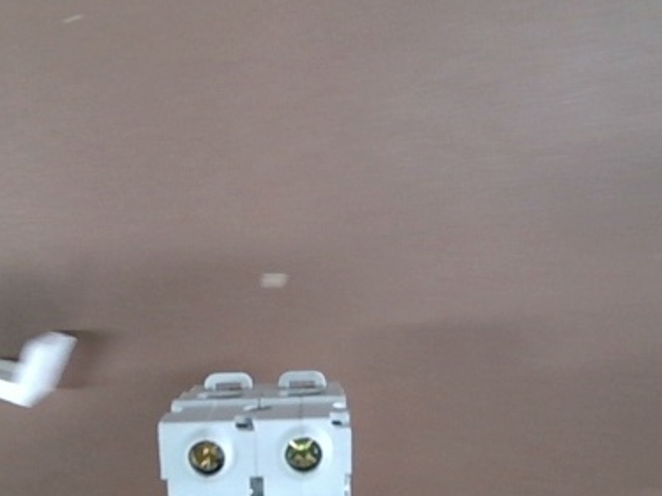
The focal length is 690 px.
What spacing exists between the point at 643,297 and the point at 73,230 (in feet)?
0.625

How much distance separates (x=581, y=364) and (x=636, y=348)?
19 mm

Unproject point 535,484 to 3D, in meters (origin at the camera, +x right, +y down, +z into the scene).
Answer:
(0.071, 0.082, 0.233)

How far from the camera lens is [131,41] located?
221mm

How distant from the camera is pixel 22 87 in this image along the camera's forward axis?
0.728ft

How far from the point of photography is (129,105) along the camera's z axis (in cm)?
22.3

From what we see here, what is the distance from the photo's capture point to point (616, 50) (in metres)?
0.224

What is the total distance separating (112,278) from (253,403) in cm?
10.7

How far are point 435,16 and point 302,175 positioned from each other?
6.4 centimetres

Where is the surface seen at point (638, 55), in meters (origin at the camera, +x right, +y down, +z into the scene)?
(0.097, -0.060, 0.224)

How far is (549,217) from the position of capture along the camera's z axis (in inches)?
8.93

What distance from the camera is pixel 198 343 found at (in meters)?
0.228

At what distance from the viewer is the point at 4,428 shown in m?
0.228

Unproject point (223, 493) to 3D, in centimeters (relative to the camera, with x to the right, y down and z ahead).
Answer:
(-2.0, 4.6, 12.3)

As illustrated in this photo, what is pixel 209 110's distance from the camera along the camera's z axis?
0.223m

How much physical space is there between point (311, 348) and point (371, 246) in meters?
0.040

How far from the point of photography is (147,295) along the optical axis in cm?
22.6

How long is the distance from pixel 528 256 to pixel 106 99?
14.6 cm
